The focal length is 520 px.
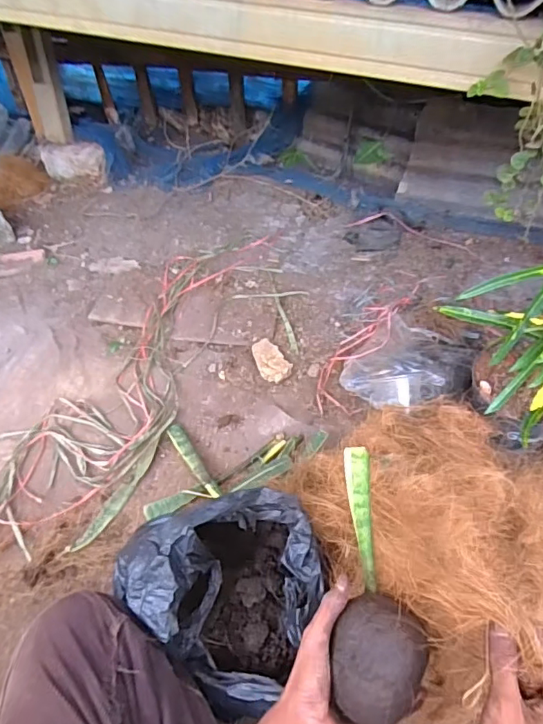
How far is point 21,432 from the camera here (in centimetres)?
91.9

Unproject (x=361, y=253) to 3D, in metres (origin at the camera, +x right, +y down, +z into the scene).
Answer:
(0.211, -0.254, 1.216)

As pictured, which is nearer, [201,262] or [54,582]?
[54,582]

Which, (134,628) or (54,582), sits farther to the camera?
(54,582)

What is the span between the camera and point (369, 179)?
53.84 inches

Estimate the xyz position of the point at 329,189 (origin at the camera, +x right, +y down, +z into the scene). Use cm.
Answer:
(15.5, -45.8, 138.2)

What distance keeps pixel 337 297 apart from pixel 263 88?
0.681m

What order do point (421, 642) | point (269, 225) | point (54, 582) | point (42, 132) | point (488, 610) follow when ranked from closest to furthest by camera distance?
point (488, 610) → point (421, 642) → point (54, 582) → point (269, 225) → point (42, 132)

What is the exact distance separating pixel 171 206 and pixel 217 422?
68.8cm

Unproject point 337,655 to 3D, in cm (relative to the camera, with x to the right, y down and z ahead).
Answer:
(5.6, 24.8, 43.9)

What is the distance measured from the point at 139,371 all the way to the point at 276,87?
0.893m

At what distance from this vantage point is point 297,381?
0.985m

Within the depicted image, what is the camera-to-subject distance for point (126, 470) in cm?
86.6

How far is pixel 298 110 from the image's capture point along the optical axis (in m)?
1.397

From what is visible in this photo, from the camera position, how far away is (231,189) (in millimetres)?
1416

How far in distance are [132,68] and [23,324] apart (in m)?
0.880

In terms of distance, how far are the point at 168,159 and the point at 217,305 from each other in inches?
24.68

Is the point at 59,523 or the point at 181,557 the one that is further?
the point at 59,523

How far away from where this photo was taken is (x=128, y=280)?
46.38 inches

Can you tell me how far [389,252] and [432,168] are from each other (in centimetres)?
23.2

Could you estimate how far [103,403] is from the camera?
957mm

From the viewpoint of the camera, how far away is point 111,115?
1.633 metres

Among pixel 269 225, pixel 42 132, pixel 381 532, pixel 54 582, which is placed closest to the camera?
pixel 381 532
